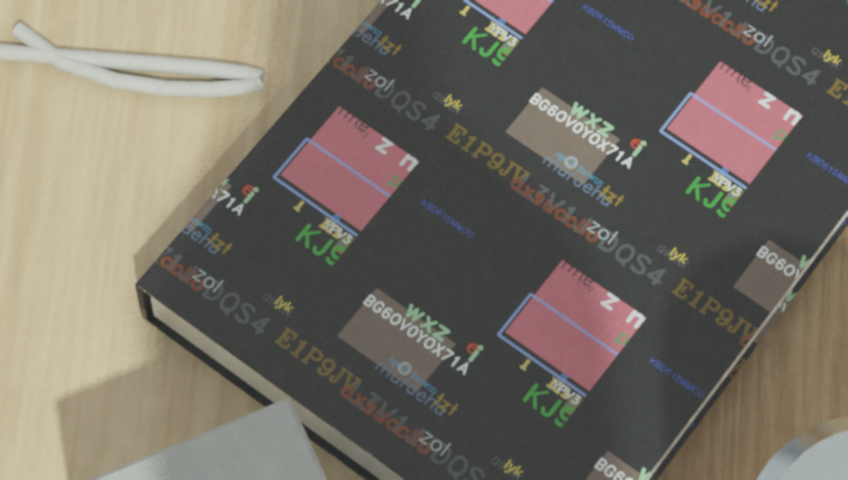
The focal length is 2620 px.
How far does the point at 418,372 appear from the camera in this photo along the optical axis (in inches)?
24.18

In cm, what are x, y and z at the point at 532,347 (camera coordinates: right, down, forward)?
(2.6, 2.5, 61.7)

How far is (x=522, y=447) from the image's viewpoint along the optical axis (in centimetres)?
60.7

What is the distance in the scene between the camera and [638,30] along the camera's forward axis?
65.2 cm

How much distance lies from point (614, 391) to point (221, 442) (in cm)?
10.0

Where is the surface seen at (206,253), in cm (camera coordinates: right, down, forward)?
(-5.2, 0.3, 62.5)

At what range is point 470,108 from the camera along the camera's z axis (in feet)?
2.11

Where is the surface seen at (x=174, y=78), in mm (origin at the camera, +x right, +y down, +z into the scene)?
(-64, -41, 668)

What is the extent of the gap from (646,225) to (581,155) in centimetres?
2.4

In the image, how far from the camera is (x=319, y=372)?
614 mm

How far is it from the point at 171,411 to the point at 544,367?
91 mm

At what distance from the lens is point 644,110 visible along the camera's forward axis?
0.64 metres

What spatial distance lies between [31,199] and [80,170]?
14mm

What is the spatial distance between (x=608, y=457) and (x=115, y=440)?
0.12 m

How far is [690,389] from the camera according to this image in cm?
61.4

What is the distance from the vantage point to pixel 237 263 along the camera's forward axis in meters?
0.62

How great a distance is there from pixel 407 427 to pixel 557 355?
0.130 feet

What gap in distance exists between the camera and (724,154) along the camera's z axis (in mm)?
639
